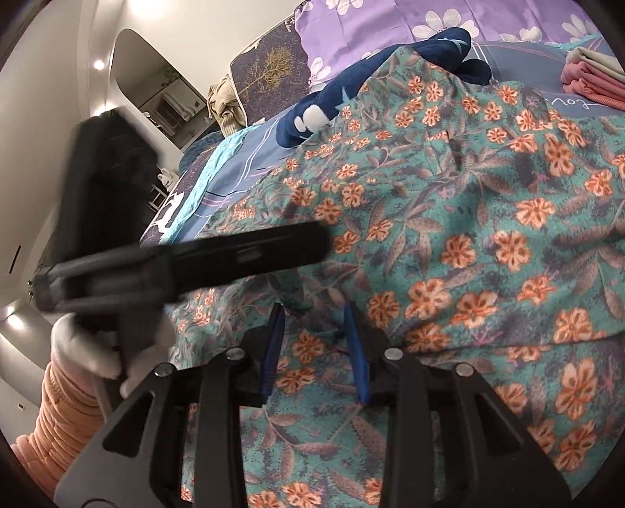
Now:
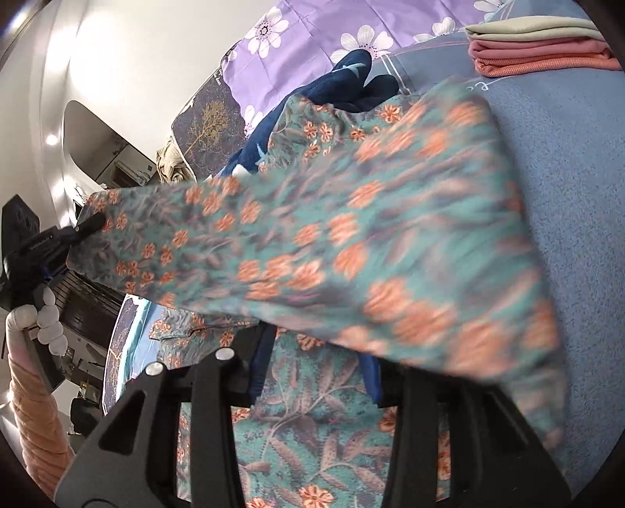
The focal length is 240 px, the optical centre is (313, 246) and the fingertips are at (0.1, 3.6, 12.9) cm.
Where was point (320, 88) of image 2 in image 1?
[429, 49]
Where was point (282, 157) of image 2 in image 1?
[374, 105]
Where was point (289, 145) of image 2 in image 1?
[386, 95]
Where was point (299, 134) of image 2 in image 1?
[402, 86]
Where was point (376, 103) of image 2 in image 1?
[479, 81]
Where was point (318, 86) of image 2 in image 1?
[427, 47]
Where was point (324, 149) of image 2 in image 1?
[428, 108]
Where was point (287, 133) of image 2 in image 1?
[388, 81]
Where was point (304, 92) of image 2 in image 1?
[414, 48]
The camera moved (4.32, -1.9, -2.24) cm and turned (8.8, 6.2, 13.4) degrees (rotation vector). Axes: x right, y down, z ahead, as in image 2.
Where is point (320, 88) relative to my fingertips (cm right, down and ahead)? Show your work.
Match in image 1: (429, 49)
Lens distortion: too large to triangulate
Estimated depth: about 23.0 cm
Right of the camera: about 0.8 cm
Down from the camera: about -18.0 cm
From the fingertips = (right, down, depth) - fingertips = (0.8, -18.0, 23.0) - (0.1, 3.6, 12.9) = (0.7, -21.6, 10.1) cm
Between the fingers? no
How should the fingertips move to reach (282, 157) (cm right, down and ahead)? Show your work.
Match in image 1: (374, 105)
Lens distortion: too large to triangulate
Estimated depth: about 26.1 cm
Right of the camera: about -3.5 cm
Down from the camera: about -10.3 cm
From the fingertips = (right, down, depth) - fingertips = (-3.5, -10.3, 26.1) - (0.1, 3.6, 12.9) = (-3.6, -13.9, 13.2) cm
Between the fingers? no
